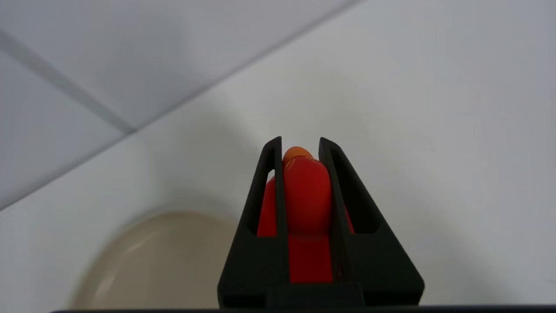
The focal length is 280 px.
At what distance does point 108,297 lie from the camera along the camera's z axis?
0.960ft

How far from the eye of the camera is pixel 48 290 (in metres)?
0.314

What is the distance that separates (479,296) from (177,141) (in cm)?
36.9

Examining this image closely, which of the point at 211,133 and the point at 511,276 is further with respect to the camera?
the point at 211,133

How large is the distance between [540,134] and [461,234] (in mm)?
147

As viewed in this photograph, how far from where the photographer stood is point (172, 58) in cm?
33.1

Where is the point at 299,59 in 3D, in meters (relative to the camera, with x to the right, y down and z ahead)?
(0.024, -0.141, 0.390)

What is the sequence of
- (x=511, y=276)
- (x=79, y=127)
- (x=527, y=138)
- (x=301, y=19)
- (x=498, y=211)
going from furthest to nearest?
(x=301, y=19) → (x=79, y=127) → (x=527, y=138) → (x=498, y=211) → (x=511, y=276)

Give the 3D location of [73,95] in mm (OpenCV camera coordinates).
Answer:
(-228, -70, 303)

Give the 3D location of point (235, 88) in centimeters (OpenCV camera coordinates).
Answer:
(-6.5, -10.0, 38.7)

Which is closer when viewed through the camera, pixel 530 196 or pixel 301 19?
pixel 530 196

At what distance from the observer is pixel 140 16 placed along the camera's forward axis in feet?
0.904

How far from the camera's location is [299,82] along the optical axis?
375 mm

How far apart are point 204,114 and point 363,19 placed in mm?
264

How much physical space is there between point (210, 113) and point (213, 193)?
0.369 feet

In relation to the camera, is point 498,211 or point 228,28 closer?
point 498,211

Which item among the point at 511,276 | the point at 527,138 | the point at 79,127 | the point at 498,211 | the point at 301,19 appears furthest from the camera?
the point at 301,19

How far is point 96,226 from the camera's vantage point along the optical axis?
336mm

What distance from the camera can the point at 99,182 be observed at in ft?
1.176

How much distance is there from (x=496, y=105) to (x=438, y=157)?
9.8 centimetres

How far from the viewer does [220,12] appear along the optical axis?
12.56 inches

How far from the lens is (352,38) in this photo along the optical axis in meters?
0.392
